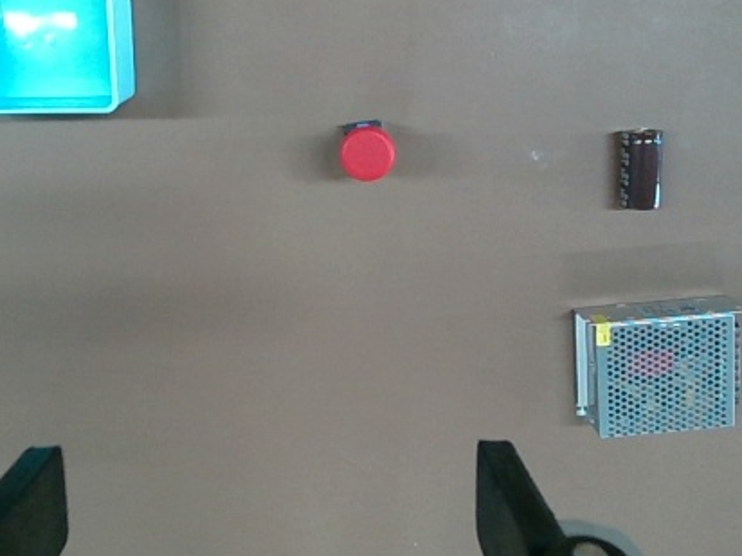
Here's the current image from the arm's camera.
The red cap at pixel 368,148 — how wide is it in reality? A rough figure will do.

Around 4 centimeters across.

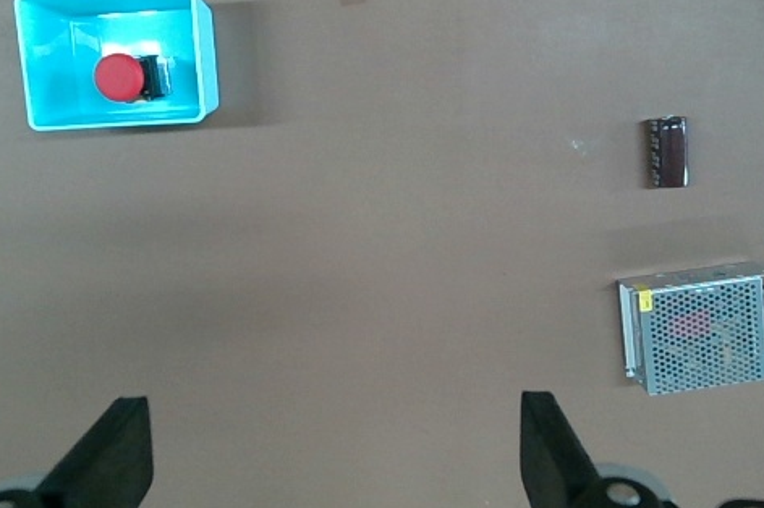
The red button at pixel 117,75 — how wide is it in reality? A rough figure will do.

Around 4 centimeters across.

